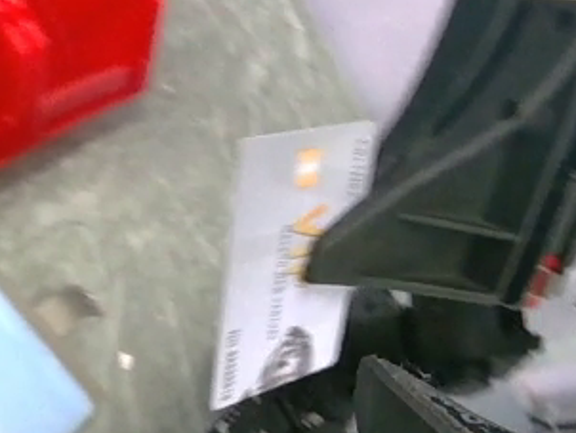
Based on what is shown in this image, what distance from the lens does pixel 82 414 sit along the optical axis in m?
0.39

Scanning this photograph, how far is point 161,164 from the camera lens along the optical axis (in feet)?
1.73

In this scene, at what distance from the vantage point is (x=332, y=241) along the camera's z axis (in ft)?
0.73

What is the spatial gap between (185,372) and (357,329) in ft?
0.51

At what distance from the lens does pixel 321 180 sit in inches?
8.65

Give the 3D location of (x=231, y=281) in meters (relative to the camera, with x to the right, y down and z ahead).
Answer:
(-0.016, 0.018, 0.206)

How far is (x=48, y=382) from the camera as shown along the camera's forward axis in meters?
0.38

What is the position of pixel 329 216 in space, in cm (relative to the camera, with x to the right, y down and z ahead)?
(1.2, 0.0, 22.8)

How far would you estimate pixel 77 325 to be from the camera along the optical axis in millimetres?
423

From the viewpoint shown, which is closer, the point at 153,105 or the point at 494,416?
the point at 153,105

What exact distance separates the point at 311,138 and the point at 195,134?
1.206 ft

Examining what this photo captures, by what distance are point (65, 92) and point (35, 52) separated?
50mm

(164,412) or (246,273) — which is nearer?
(246,273)

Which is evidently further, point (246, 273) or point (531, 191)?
point (531, 191)

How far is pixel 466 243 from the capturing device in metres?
0.27

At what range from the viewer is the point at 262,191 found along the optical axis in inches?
8.03

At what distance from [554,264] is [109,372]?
10.46 inches

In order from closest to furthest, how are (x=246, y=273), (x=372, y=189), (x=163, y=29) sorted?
(x=246, y=273)
(x=372, y=189)
(x=163, y=29)

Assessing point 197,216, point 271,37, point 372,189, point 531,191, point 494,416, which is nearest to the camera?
point 372,189

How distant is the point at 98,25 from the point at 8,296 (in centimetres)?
18.8

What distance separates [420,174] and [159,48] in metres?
0.37

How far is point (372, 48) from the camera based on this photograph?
2.658ft

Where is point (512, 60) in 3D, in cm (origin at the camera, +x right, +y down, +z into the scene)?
(7.0, -4.9, 25.5)
